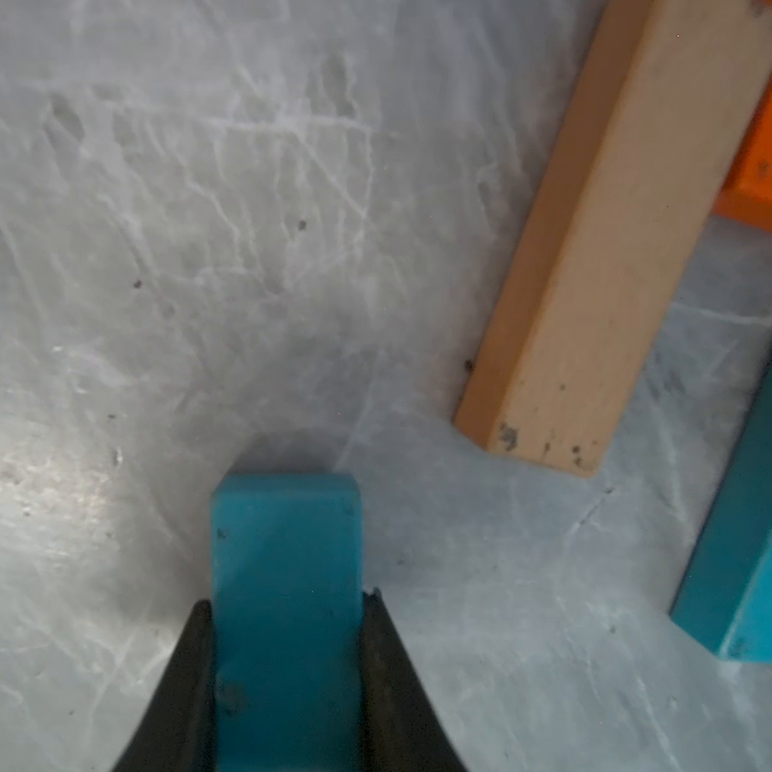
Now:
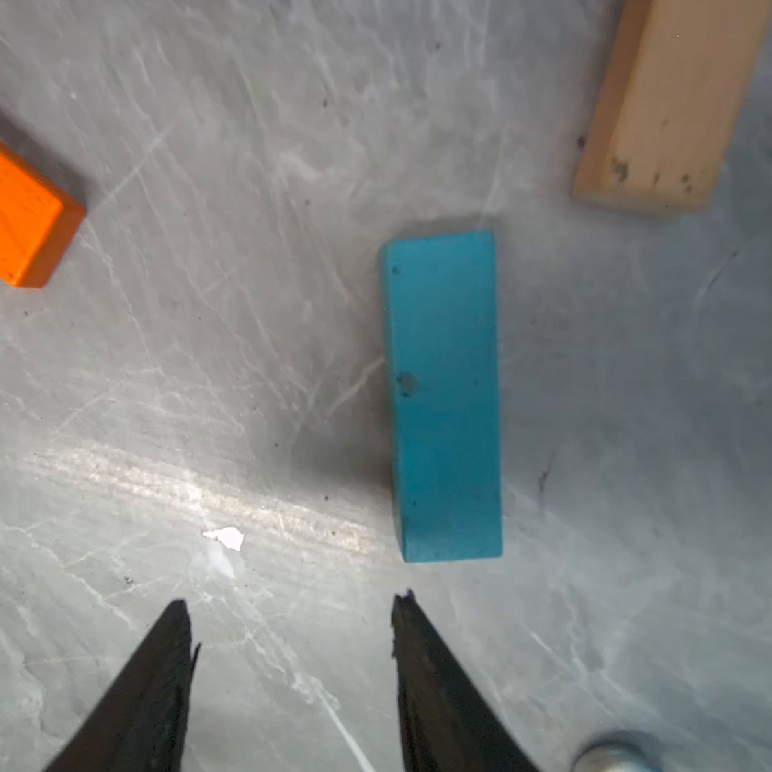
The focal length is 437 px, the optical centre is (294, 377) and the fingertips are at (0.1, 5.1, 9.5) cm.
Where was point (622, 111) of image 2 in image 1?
[517, 370]
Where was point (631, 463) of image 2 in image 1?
[489, 695]
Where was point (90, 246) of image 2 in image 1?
out of view
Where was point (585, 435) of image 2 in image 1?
[447, 672]
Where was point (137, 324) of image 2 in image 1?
out of view
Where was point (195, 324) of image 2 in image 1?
out of view
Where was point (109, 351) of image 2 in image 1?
out of view
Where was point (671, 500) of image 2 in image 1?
[523, 724]
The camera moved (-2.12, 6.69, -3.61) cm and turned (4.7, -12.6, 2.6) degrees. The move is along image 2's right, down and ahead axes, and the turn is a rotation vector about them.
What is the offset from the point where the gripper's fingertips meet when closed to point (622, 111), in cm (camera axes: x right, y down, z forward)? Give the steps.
Same point in image 1: (517, 370)
Lens distortion: small
With the camera's turn undone = (517, 370) rotated by (-4.7, 12.6, -2.6) degrees = (657, 394)
Disparity in y = 394 - 111 = 283 px
Pixels from centre = 394 - 377 = 17 px
Depth = (focal length * move down - pixels from centre * move ahead) / disparity = (437 * 6.69 - 17 * (-3.61)) / 283 = (2923.53 - (-61.37)) / 283 = 2984.9 / 283 = 10.5 cm
Right of the camera ≈ 7.9 cm
Down from the camera ≈ -6.0 cm
Offset = (right, down, depth) - fingertips = (7.9, -6.0, 10.5) - (0.1, 5.1, 9.5) = (7.8, -11.1, 1.0) cm
Between the fingers? no
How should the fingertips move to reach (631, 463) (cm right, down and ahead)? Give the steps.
Same point in image 1: (489, 695)
Lens distortion: small
With the camera's turn undone = (489, 695) rotated by (-4.7, 12.6, -2.6) degrees = (660, 794)
Disparity in y = 794 - 463 = 331 px
Pixels from centre = 794 - 377 = 417 px
Depth = (focal length * move down - pixels from centre * move ahead) / disparity = (437 * 6.69 - 417 * (-3.61)) / 331 = (2923.53 - (-1505.37)) / 331 = 4428.9 / 331 = 13.4 cm
Right of the camera ≈ 10.4 cm
Down from the camera ≈ 2.5 cm
Offset = (right, down, depth) - fingertips = (10.4, 2.5, 13.4) - (0.1, 5.1, 9.5) = (10.3, -2.6, 3.9) cm
Between the fingers? no
